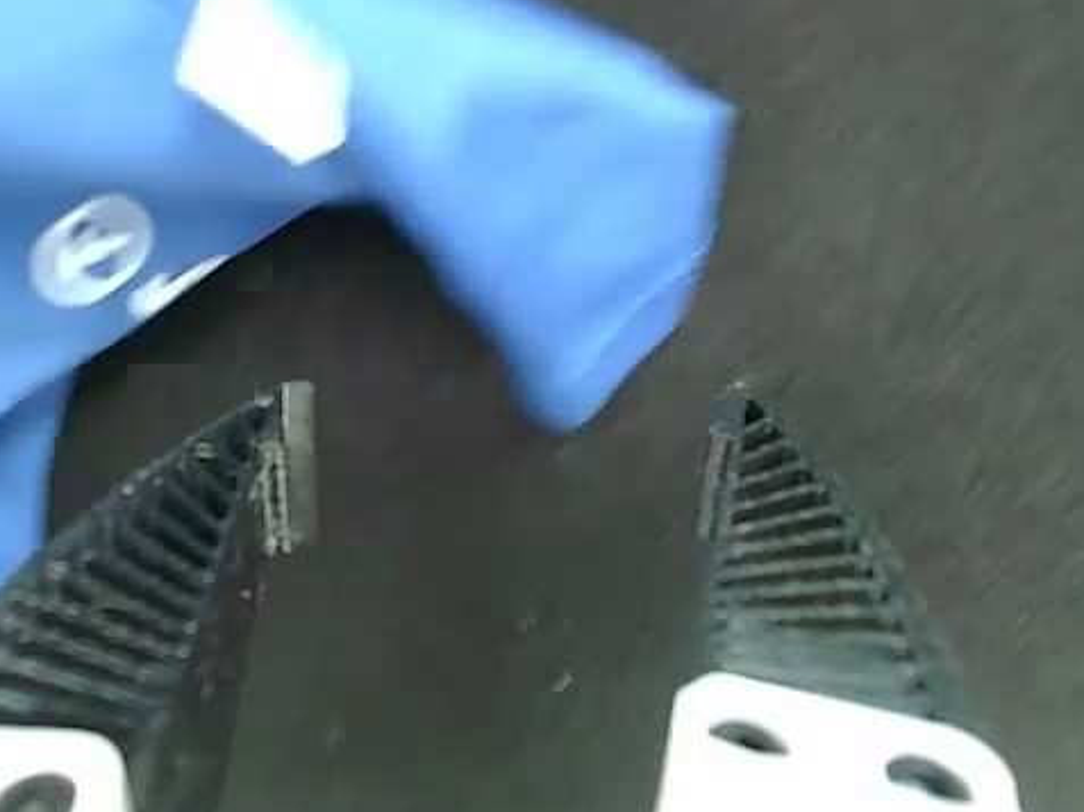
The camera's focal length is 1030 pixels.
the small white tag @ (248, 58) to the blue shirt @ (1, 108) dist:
3 cm
